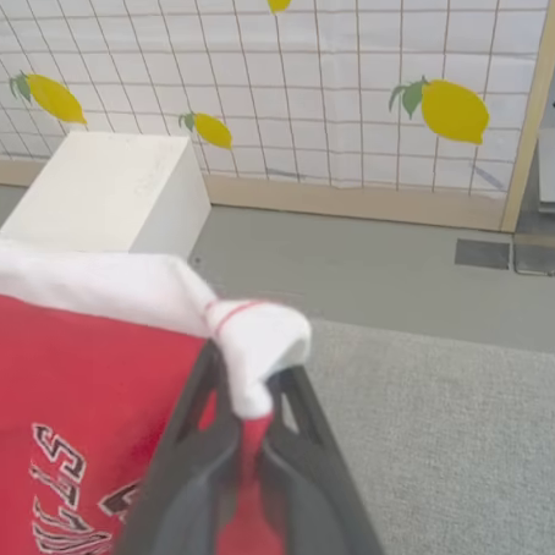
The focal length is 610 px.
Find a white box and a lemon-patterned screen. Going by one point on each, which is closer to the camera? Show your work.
White box: at (110, 197), depth ~ 85.2 cm
Lemon-patterned screen: at (238, 18), depth ~ 72.4 cm
Compare the depths: 72.4 < 85.2
Closer: lemon-patterned screen
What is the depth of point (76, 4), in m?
0.779
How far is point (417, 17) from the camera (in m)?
0.653
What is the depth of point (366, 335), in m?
0.394
